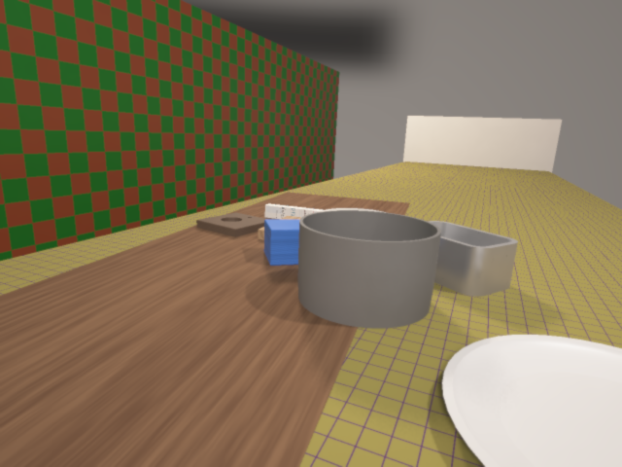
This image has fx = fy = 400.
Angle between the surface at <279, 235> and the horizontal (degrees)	89
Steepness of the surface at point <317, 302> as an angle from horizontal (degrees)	88
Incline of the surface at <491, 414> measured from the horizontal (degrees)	16
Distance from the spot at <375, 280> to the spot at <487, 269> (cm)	10.9
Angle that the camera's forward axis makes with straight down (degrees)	76
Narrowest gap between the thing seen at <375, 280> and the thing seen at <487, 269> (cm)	2.5
